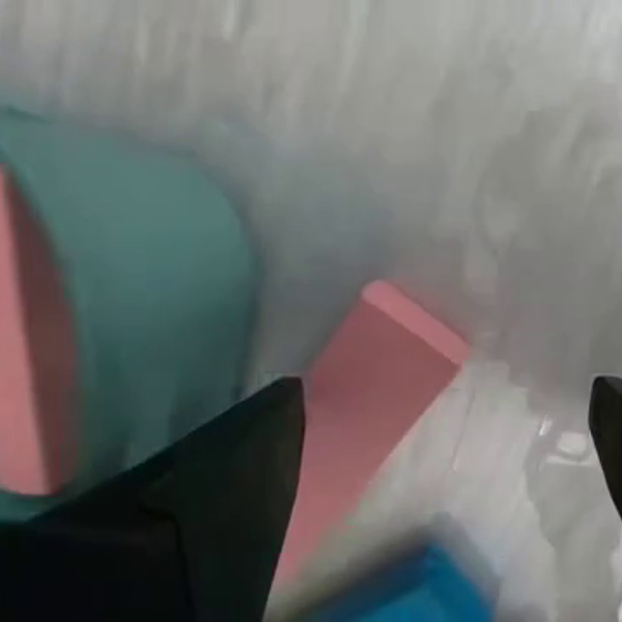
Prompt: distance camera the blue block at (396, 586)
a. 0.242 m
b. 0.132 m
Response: b

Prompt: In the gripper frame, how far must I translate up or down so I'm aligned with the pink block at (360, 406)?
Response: down: 0.004 m

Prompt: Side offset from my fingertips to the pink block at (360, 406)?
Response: left: 0.018 m

